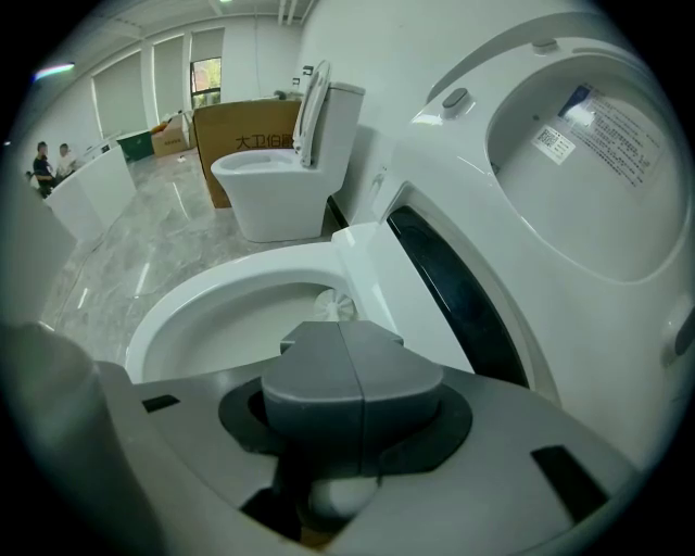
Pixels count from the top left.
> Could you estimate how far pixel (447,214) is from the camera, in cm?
15.2
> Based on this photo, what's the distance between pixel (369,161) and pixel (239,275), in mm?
656
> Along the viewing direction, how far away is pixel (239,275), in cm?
24.1
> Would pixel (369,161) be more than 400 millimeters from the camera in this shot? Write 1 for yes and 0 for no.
1
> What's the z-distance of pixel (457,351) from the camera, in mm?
137
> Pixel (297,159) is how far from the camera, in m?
0.641
